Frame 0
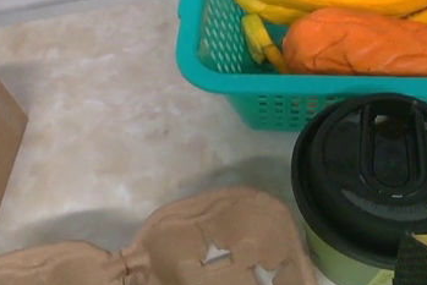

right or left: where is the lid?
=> Right
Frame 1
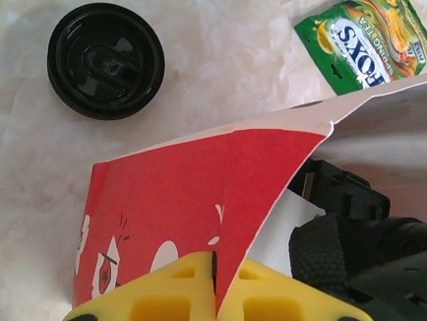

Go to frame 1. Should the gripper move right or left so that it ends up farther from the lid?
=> Right
